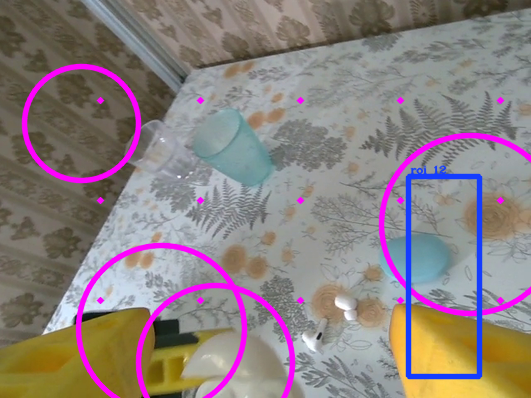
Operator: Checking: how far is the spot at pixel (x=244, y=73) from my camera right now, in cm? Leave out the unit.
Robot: 63.2
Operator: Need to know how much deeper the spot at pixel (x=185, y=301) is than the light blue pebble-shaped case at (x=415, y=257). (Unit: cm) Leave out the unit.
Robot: 15.2
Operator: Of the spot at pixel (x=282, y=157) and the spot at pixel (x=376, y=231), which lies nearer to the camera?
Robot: spot at pixel (x=376, y=231)
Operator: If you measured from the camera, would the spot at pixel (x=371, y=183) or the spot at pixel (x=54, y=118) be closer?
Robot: spot at pixel (x=371, y=183)
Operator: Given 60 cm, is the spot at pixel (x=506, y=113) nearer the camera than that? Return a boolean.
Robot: True
